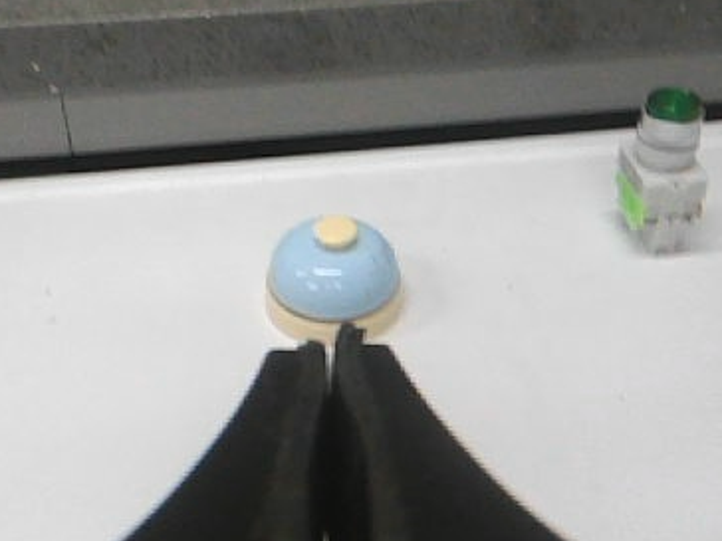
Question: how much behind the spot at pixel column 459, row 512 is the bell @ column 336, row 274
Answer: 344 mm

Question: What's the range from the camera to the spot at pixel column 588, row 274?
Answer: 472 mm

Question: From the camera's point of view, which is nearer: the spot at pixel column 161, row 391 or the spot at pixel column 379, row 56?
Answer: the spot at pixel column 161, row 391

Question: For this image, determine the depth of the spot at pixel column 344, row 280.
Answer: 426 mm

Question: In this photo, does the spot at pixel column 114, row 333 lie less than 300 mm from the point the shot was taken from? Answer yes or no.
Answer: no

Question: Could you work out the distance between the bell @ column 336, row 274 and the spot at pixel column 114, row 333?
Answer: 105 mm

